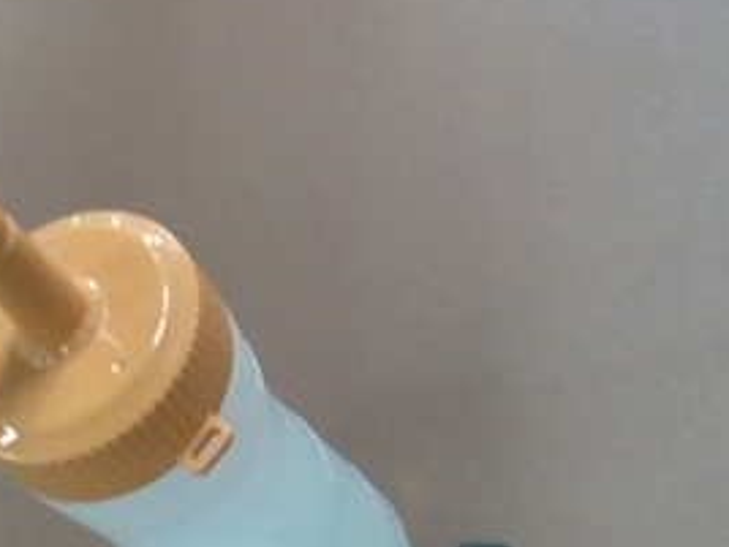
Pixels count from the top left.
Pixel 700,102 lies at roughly 14.8 in from the camera.
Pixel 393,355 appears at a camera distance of 13.8 in.
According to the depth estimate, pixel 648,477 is 12.4 in from the camera.
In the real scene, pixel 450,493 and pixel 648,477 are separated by 2.2 in, point to point.
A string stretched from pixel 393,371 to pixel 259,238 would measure 3.0 in.
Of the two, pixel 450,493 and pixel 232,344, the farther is pixel 450,493.
